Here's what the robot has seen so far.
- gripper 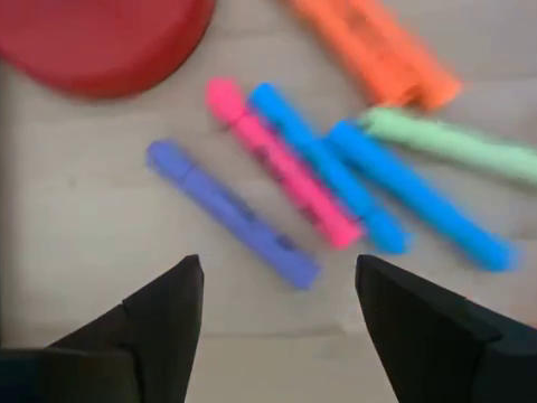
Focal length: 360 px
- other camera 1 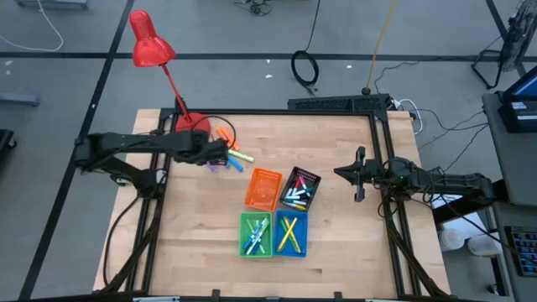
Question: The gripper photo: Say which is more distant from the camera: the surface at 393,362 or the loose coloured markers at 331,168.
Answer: The loose coloured markers at 331,168.

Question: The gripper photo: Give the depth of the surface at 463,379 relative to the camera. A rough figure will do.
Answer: I'd estimate 0.06 metres.

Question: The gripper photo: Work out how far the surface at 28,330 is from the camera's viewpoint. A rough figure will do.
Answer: That's 0.22 metres.

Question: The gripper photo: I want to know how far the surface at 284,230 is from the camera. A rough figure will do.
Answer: I'd estimate 0.23 metres.

